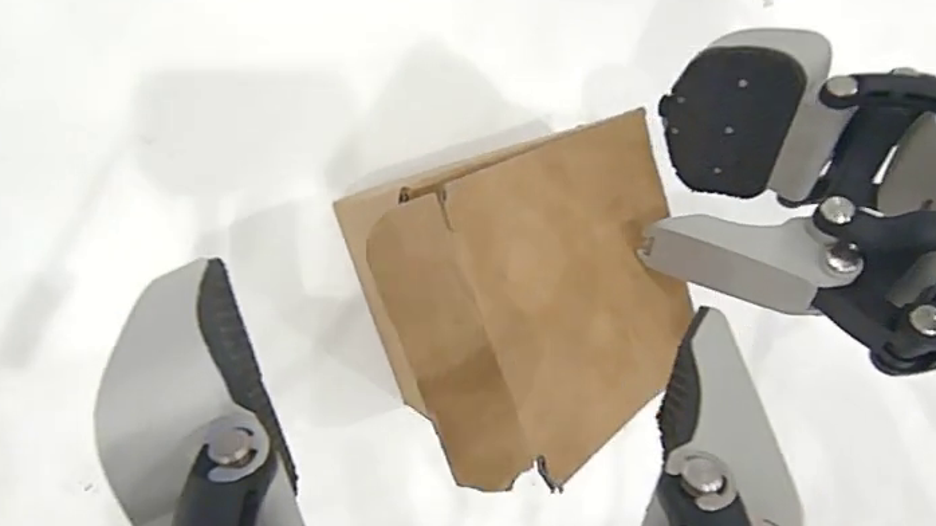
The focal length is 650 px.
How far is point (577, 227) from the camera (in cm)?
17.0
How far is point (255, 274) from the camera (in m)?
0.225
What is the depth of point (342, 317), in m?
0.238
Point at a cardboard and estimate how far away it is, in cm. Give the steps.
Position in the image: (527, 330)
Opposite edges: (487, 154), (577, 469)
Size in pixels = √((577 − 487)² + (469 − 154)²) = 328 px
True size ≈ 8.2 cm
Depth = focal length × true size / size in pixels = 650 × 8.2 / 328 = 16.2 cm
